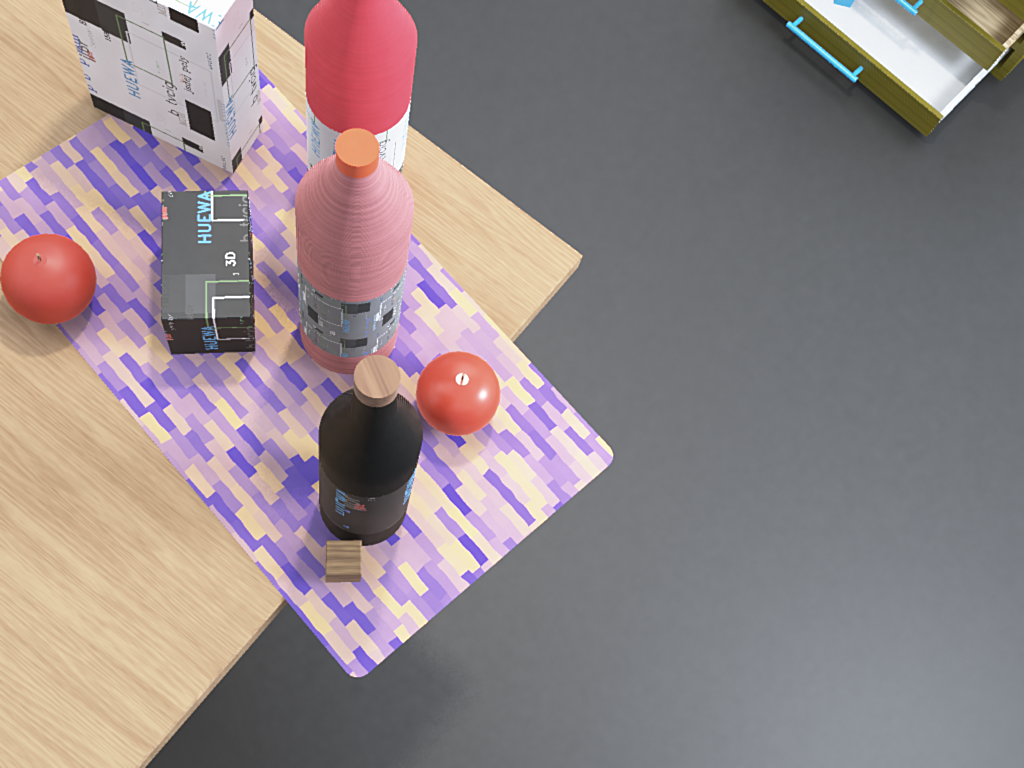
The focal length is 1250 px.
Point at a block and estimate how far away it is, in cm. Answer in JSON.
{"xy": [343, 560], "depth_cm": 103.0}
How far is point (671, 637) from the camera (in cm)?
193.0
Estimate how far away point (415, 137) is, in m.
1.221
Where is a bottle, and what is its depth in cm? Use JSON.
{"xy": [351, 253], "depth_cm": 90.4}
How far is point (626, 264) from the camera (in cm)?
215.6
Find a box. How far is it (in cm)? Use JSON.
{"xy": [207, 272], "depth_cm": 105.6}
